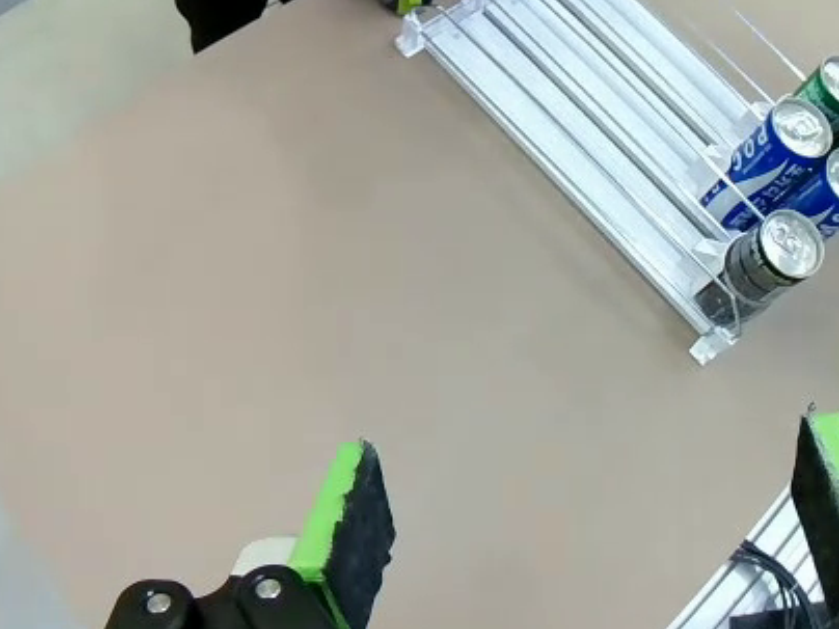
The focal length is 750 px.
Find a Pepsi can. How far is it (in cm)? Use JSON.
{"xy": [781, 152], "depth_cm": 53.3}
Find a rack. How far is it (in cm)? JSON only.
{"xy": [630, 106], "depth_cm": 67.1}
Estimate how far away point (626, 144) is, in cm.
65.2
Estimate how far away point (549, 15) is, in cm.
69.2
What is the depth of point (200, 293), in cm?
51.6
